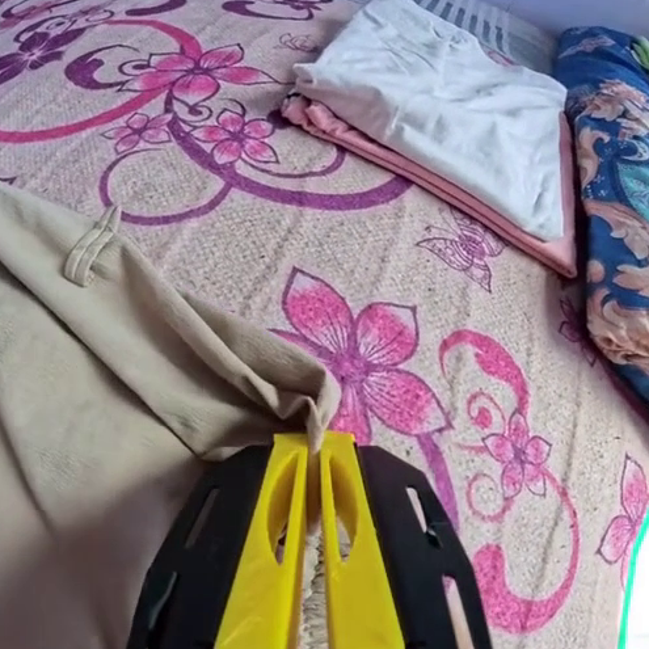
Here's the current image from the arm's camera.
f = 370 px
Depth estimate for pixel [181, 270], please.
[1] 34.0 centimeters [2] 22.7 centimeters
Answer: [2] 22.7 centimeters
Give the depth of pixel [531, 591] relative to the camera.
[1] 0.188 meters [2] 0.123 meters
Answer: [1] 0.188 meters
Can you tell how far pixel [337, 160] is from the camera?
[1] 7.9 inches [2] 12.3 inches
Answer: [2] 12.3 inches
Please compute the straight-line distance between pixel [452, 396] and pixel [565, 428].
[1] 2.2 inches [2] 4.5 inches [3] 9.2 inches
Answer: [2] 4.5 inches
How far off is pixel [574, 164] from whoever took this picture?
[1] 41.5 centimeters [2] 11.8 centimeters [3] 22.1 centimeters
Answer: [1] 41.5 centimeters
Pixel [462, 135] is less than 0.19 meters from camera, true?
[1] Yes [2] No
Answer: [2] No
